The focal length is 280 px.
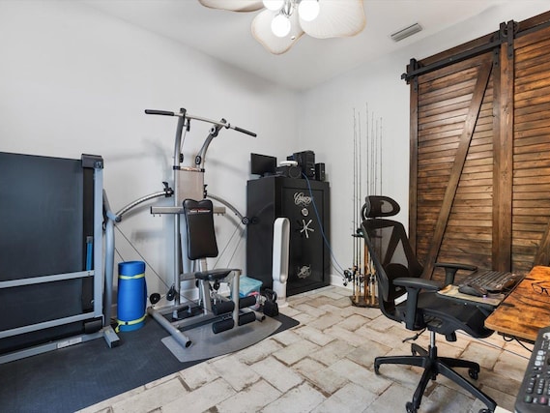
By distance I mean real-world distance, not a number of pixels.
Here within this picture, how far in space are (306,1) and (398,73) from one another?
1.94 m

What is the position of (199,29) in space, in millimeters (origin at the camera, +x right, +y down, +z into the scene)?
(-809, -1914, 3029)

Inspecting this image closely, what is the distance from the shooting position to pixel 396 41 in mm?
3093

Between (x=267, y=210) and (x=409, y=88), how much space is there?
7.25 ft

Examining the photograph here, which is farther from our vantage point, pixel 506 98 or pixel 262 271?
pixel 262 271

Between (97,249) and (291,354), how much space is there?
1827mm

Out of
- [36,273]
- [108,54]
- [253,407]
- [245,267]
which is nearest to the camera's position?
[253,407]

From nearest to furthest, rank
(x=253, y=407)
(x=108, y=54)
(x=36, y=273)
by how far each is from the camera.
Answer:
(x=253, y=407), (x=36, y=273), (x=108, y=54)

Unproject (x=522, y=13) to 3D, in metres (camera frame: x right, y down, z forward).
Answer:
(2.21, -1.72, 2.37)

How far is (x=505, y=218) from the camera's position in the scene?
7.96 feet

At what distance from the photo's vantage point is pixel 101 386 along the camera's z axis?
178 cm

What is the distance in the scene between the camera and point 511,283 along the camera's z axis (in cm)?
137

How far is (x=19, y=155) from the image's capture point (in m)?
2.16

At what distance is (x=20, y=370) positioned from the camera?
194cm

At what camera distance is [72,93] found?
8.72ft

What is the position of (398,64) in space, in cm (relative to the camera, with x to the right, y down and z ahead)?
(149, -171, 326)

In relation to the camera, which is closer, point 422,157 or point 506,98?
point 506,98

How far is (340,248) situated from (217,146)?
7.13 ft

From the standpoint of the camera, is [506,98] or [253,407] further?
[506,98]

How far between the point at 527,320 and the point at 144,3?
357cm

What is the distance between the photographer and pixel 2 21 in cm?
236

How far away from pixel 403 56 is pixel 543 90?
1.46 meters

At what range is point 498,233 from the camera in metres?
2.47
